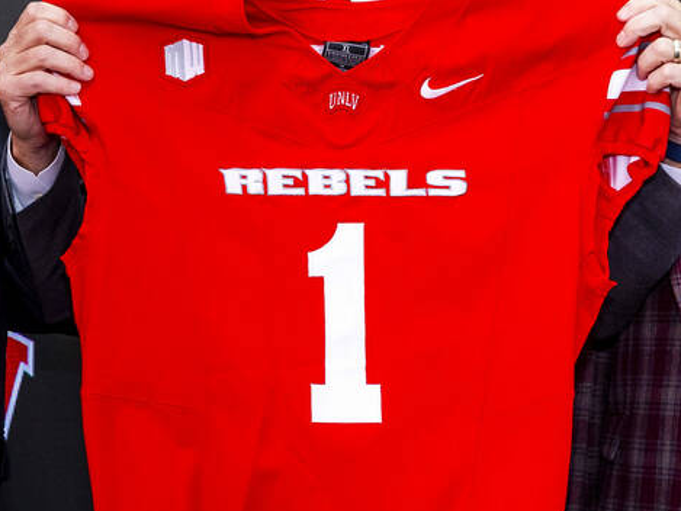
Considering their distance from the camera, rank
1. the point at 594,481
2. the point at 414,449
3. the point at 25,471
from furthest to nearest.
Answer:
1. the point at 25,471
2. the point at 594,481
3. the point at 414,449

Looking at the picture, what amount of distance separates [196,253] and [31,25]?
33 cm

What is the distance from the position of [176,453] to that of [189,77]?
45 cm

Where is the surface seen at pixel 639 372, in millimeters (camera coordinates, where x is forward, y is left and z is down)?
(1939, -422, 164)

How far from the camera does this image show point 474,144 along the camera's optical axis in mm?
1626

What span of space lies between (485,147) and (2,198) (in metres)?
0.67

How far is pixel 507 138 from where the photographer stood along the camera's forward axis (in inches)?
63.9

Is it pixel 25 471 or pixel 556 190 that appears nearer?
pixel 556 190

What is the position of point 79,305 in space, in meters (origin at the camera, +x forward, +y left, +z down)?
(1.63, 0.31, 0.06)

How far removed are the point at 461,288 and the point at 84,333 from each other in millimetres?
443

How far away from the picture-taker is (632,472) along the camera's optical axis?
1.94m

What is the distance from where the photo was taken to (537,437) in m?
1.58

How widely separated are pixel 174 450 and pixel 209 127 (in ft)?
1.25

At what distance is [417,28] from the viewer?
5.38 feet

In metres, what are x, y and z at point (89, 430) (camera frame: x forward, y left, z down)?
(1.60, 0.29, 0.20)

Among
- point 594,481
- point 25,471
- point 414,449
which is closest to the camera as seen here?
point 414,449

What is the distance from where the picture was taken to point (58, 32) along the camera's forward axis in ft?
5.21

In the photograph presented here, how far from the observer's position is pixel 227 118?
1.63 meters

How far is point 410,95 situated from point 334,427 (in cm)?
41

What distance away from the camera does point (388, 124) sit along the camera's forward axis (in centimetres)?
164

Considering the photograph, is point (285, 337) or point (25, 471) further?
point (25, 471)

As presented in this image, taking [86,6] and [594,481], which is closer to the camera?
[86,6]

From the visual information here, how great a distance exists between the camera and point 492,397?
160cm
